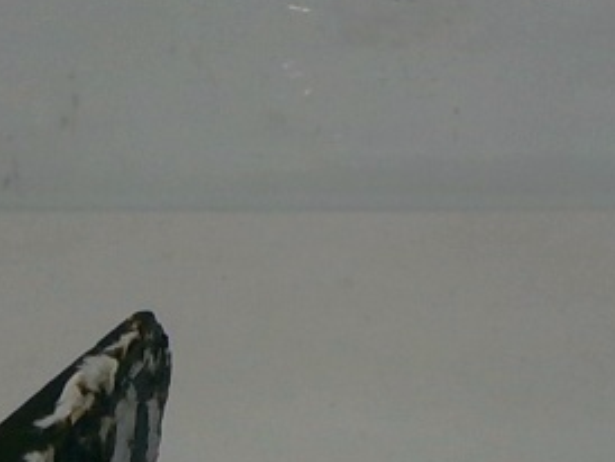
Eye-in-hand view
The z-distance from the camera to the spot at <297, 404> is 19.1 inches.
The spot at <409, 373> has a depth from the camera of 19.4 inches.
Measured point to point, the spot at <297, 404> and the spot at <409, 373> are 2.4 inches apart.
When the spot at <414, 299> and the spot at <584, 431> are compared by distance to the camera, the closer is the spot at <584, 431>.
